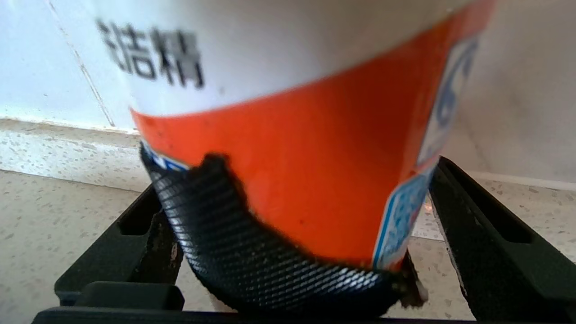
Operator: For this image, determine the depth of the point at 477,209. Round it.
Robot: The depth is 9 centimeters.
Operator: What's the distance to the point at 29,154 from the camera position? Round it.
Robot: About 20 centimeters from the camera.
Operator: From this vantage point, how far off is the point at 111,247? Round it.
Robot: The depth is 7 centimeters.
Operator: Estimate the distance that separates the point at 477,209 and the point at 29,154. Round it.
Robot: Around 27 centimeters.
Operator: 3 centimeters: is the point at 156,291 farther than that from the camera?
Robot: yes
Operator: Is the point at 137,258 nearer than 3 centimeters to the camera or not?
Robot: no
